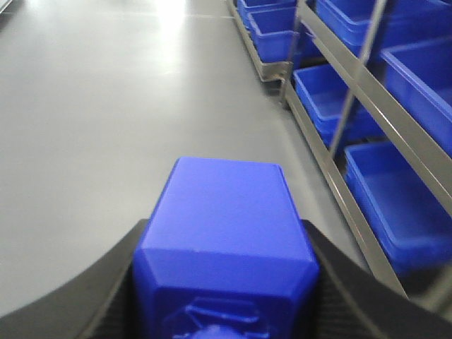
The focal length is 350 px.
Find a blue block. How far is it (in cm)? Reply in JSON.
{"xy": [223, 258], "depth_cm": 8.8}
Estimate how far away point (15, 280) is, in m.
1.145
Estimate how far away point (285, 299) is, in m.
0.082
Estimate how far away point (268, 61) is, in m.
2.001
